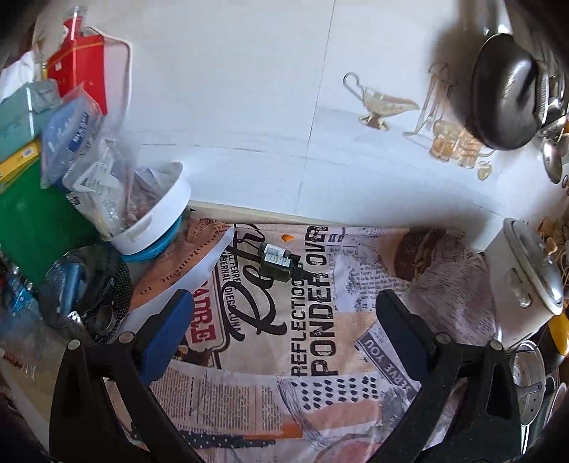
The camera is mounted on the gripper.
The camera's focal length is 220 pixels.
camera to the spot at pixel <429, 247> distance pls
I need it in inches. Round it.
Somewhere near 16 inches.

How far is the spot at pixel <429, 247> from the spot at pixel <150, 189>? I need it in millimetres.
That's roughly 558 millimetres.

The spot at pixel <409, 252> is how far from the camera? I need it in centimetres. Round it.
Roughly 41 centimetres.

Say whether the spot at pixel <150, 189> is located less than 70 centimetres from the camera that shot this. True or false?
true

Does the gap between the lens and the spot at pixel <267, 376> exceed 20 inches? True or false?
false

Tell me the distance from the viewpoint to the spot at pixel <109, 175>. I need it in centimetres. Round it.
Somewhere near 25 centimetres.

